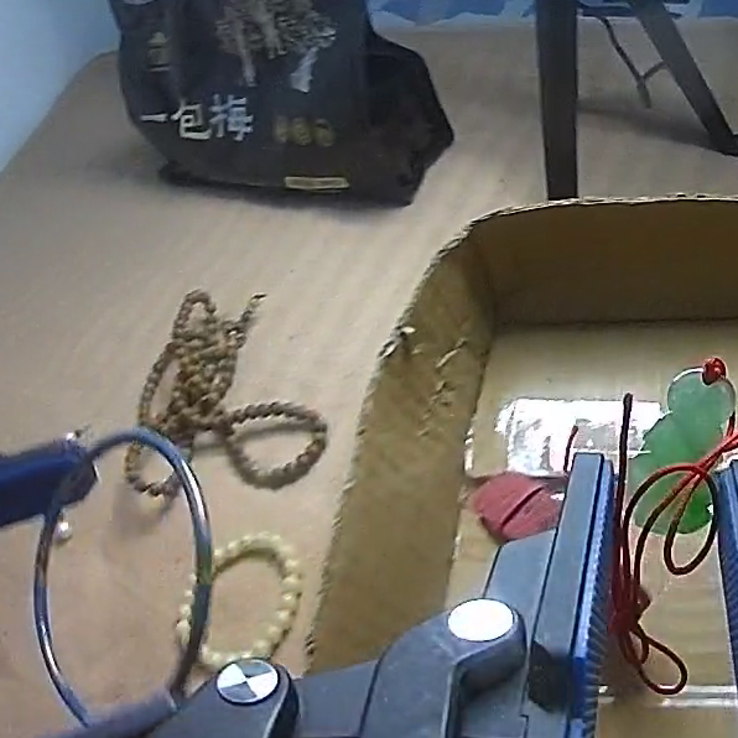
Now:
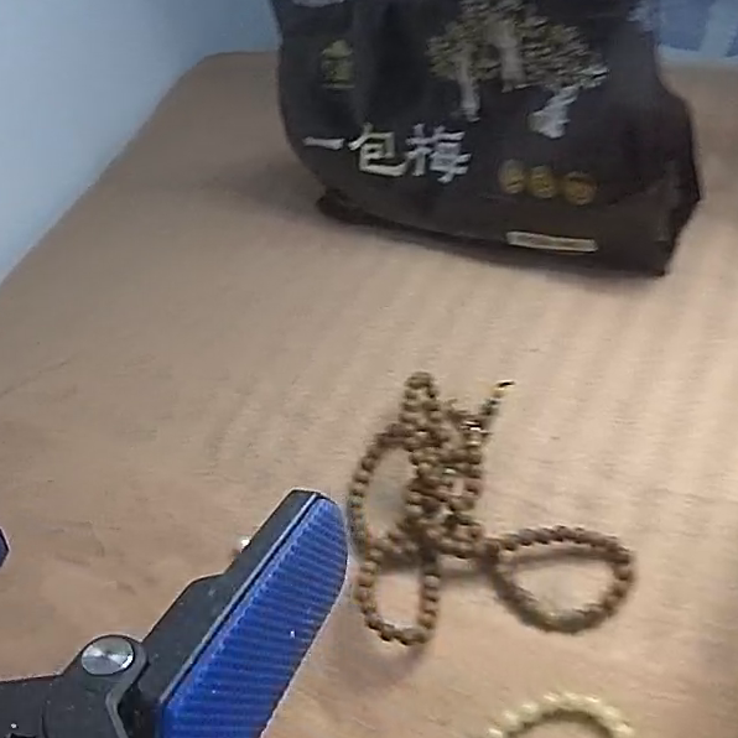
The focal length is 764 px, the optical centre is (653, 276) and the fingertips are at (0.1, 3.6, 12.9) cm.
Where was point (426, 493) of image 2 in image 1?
[186, 382]
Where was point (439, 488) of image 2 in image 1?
[197, 378]
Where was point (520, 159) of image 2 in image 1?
[285, 113]
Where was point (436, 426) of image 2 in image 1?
[209, 334]
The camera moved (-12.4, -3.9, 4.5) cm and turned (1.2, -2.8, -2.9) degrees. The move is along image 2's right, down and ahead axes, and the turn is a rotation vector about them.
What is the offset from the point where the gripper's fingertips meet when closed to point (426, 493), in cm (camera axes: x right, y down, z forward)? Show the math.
Match in image 1: (186, 382)
Lens distortion: too large to triangulate
Depth by eye ≈ 28.5 cm
Right of the camera ≈ -9.0 cm
Down from the camera ≈ 8.6 cm
Offset = (right, down, depth) - fingertips = (-9.0, 8.6, 28.5) - (0.1, 3.6, 12.9) = (-9.1, 5.0, 15.6) cm
Would the fingertips close on that exact spot? no
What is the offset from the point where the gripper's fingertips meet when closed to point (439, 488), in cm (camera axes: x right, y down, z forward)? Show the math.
Match in image 1: (197, 378)
Lens distortion: too large to triangulate
Depth by eye ≈ 28.2 cm
Right of the camera ≈ -8.3 cm
Down from the camera ≈ 8.3 cm
Offset = (right, down, depth) - fingertips = (-8.3, 8.3, 28.2) - (0.1, 3.6, 12.9) = (-8.4, 4.7, 15.3) cm
Would the fingertips close on that exact spot? no
